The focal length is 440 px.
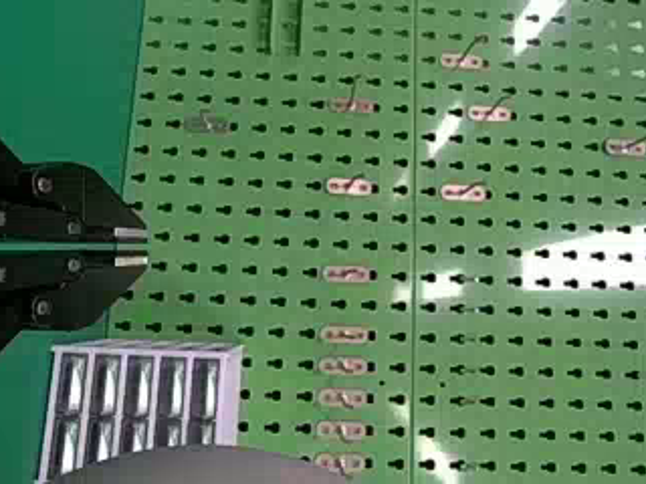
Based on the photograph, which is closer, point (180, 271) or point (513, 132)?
point (180, 271)

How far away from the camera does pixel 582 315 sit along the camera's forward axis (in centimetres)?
73.8

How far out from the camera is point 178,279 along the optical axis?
0.715 metres

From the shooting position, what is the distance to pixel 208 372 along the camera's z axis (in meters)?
0.549

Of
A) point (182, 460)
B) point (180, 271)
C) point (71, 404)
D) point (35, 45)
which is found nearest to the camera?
point (182, 460)

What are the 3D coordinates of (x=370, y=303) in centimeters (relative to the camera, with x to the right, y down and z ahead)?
(8.1, 10.5, 74.3)

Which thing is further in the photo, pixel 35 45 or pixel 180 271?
pixel 180 271

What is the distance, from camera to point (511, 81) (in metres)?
0.802

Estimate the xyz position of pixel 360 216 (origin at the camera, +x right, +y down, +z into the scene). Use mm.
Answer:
(64, -43, 745)

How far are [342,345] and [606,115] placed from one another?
63.8 centimetres

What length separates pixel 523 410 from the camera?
70.9cm

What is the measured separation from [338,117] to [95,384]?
1.829ft

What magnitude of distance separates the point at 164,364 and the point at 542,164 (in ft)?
2.292

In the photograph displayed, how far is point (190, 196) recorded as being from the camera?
73.7 cm

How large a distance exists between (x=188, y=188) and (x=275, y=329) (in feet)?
0.922

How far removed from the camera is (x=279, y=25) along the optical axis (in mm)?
800

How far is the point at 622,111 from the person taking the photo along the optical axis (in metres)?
0.802
